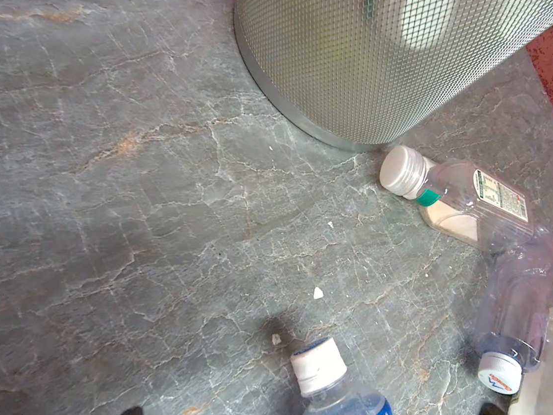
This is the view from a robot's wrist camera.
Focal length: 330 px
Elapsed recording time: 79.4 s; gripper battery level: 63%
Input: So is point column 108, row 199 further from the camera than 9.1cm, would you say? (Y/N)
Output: Y
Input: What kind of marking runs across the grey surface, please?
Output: Pale, vein-like lines
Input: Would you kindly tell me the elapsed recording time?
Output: 79.4 s
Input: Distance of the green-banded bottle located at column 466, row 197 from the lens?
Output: about 29.5cm
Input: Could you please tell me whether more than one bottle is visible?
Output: Yes, there is.
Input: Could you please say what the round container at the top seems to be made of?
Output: It seems to be made of metal mesh.
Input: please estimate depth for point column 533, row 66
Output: about 61.3cm
